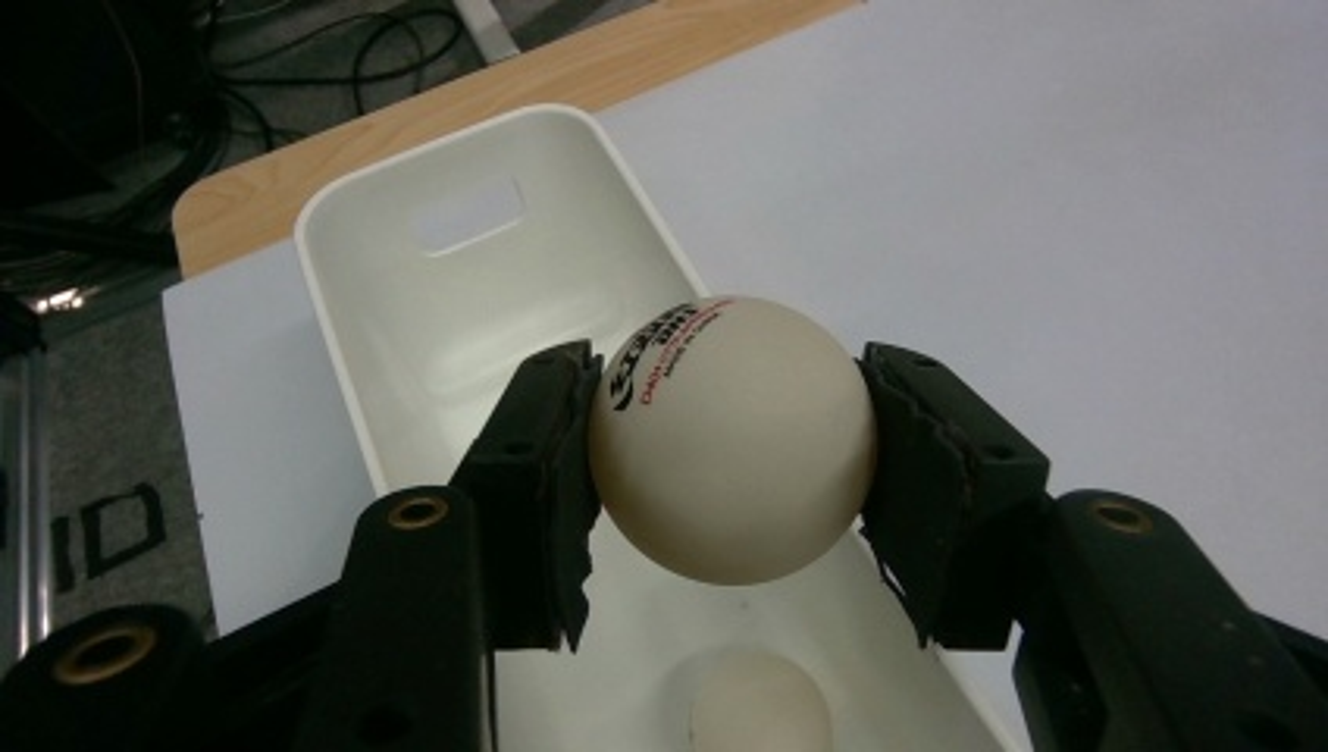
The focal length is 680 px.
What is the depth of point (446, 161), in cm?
22.1
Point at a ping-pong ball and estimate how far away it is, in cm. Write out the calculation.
Pixel: (731, 412)
Opposite edges: (590, 441), (872, 441)
Size in the image = 872 - 590 = 282 px
Physical size: about 3.7 cm
Distance from the camera = focal length * physical size / size in the image = 680 * 3.7 / 282 = 8.9 cm
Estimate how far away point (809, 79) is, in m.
0.36
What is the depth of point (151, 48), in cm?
117.8
